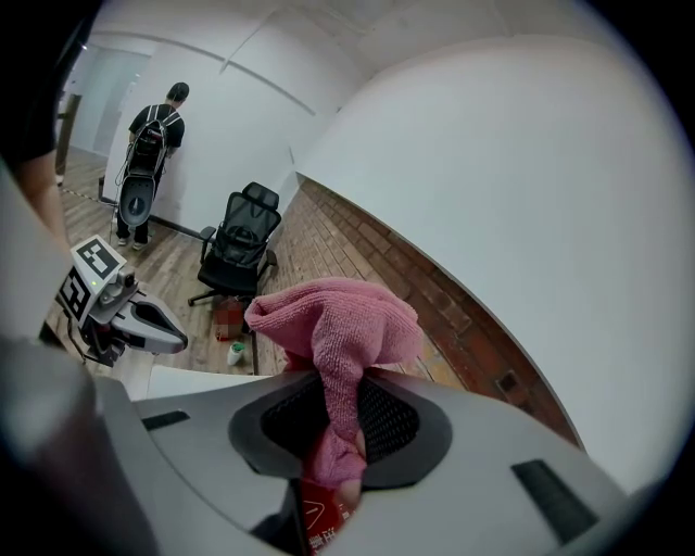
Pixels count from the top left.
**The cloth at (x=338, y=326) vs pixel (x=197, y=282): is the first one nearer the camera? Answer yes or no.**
yes

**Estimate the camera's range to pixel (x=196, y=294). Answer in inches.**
It's about 47.4 inches away.

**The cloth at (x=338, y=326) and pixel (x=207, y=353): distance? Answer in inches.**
My estimate is 58.0 inches.

